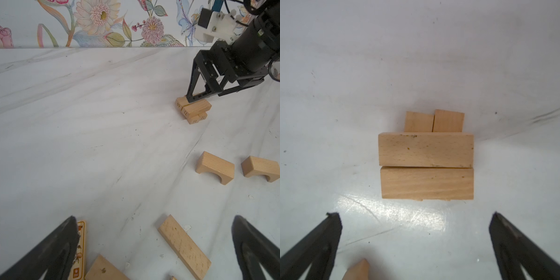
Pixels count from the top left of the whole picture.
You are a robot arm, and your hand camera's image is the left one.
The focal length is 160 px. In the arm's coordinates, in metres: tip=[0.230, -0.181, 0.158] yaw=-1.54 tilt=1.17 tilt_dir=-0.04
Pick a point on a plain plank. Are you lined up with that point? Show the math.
Plain plank: pixel (185, 250)
Going straight down, the gripper lands at: (133, 253)
Gap right in the image: about 0.066 m
Gap up in the image: about 0.003 m
Image right, in the arm's axes = (cos(yaw), sin(yaw)) = (cos(-1.54), sin(-1.54)) = (0.031, -1.000)
Image up, in the arm's axes = (-sin(yaw), cos(yaw)) = (1.000, 0.031)
Move = gap right * image right + gap up * image up = 0.066 * (0.031, -1.000) + 0.003 * (1.000, 0.031) = (0.005, -0.066) m
Goal = tip + move = (0.230, -0.181) + (0.005, -0.066) = (0.235, -0.247) m
Length of the move = sqrt(0.005^2 + (-0.066)^2) = 0.066 m
Lined up (within 0.02 m)? 0.066 >= 0.02, so no
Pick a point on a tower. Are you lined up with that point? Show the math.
Tower: pixel (194, 110)
Going straight down, the gripper lands at: (133, 253)
Gap right in the image: about 0.114 m
Gap up in the image: about 0.249 m
Image right, in the arm's axes = (cos(yaw), sin(yaw)) = (cos(-1.54), sin(-1.54)) = (0.031, -1.000)
Image up, in the arm's axes = (-sin(yaw), cos(yaw)) = (1.000, 0.031)
Move = gap right * image right + gap up * image up = 0.114 * (0.031, -1.000) + 0.249 * (1.000, 0.031) = (0.253, -0.106) m
Goal = tip + move = (0.230, -0.181) + (0.253, -0.106) = (0.483, -0.287) m
Length of the move = sqrt(0.253^2 + (-0.106)^2) = 0.274 m
Lined up (within 0.02 m)? 0.274 >= 0.02, so no
